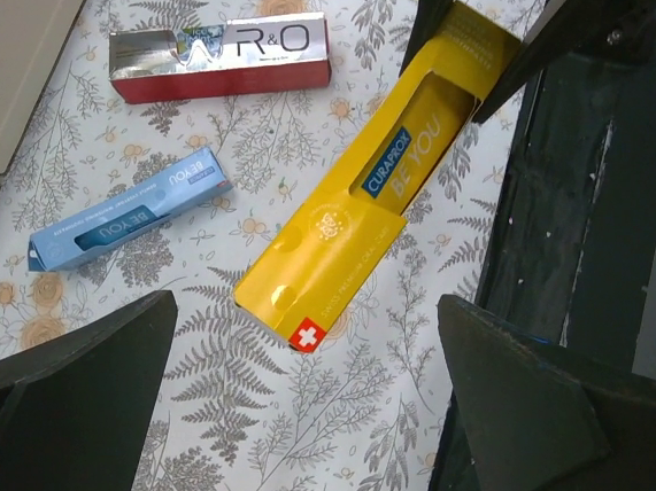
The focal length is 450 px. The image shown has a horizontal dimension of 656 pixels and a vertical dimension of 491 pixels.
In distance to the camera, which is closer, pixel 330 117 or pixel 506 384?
pixel 506 384

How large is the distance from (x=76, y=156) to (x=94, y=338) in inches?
14.32

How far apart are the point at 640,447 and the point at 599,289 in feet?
1.169

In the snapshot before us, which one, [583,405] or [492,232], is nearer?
[583,405]

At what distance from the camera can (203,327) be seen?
0.367 meters

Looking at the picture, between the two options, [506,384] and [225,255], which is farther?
[225,255]

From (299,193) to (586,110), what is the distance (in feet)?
0.859

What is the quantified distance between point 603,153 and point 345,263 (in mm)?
337

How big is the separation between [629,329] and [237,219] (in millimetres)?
330

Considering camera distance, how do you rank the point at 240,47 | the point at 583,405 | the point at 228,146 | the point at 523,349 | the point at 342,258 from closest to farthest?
1. the point at 583,405
2. the point at 523,349
3. the point at 342,258
4. the point at 240,47
5. the point at 228,146

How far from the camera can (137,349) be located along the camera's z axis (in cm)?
11.6

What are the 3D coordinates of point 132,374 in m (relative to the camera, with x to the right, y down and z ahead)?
(-0.050, 0.033, 0.113)

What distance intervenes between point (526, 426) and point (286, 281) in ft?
0.290

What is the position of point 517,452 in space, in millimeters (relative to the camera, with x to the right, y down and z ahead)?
(40, 43, 95)

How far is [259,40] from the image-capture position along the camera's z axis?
373 millimetres

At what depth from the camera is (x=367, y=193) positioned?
0.174 m

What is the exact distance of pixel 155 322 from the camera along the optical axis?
0.424ft

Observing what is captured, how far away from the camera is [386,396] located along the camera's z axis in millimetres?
355

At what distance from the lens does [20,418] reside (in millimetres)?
69

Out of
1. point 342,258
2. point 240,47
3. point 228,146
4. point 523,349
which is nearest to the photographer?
point 523,349

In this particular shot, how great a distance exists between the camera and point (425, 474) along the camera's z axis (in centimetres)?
34.4

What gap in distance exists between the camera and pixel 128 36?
0.375 metres

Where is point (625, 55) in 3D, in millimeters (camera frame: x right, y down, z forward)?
(264, -169, 408)
